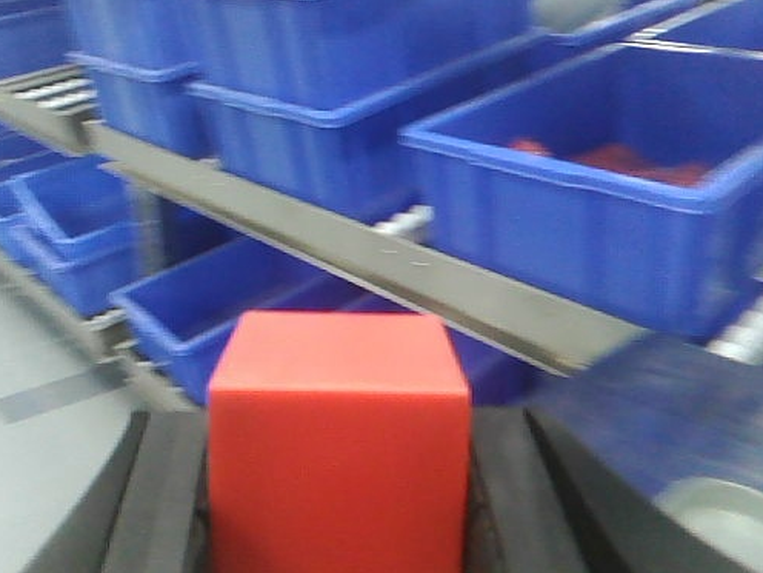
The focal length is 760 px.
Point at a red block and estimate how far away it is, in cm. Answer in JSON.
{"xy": [339, 467], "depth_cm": 10.2}
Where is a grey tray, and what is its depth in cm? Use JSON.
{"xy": [751, 519], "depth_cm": 46.2}
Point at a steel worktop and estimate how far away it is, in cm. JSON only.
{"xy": [674, 390], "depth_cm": 65.3}
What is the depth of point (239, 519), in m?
0.104
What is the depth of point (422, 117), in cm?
110.2
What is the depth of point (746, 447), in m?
0.560
